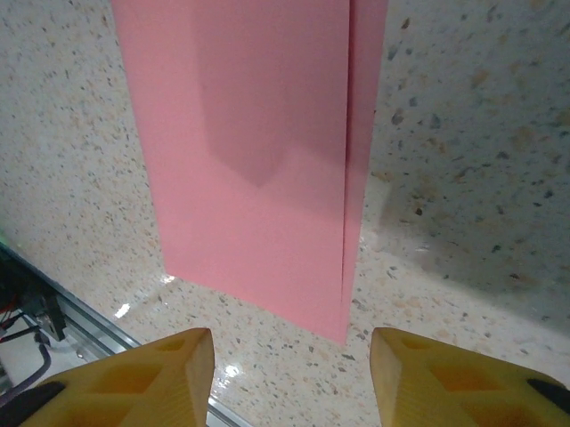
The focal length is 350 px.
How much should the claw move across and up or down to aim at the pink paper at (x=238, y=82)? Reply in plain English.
The gripper is lined up with the pink paper at (x=238, y=82) once it moves 1.8 cm to the left and 6.1 cm up.
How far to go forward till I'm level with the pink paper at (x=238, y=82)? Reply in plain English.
Measured along the approach axis, the fingertips are short of the pink paper at (x=238, y=82) by 5.8 cm.
